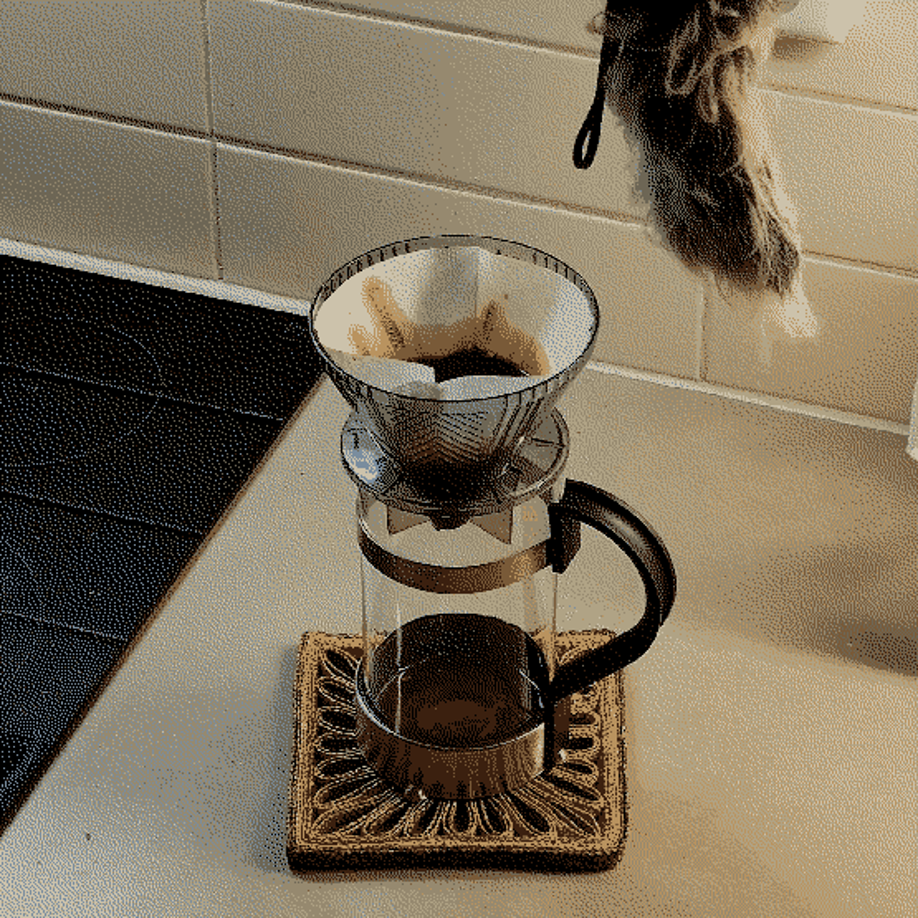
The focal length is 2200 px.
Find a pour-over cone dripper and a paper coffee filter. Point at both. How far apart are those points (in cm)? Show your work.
Pour-over cone dripper: at (445, 336), depth ≈ 98.9 cm
Paper coffee filter: at (454, 320), depth ≈ 98.7 cm
Offset in the image plane ≈ 0.8 cm
Depth offset = 98.9 - 98.7 = 0.2 cm
Straight-line distance = sqrt(offset in the image plane^2 + depth offset^2) = sqrt(0.8^2 + 0.2^2) = 0.8 cm
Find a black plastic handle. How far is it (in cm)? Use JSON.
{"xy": [639, 556], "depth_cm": 94.5}
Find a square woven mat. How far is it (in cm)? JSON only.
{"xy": [449, 829], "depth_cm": 100.2}
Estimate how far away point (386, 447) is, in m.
0.956
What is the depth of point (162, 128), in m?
1.412
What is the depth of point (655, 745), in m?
1.058
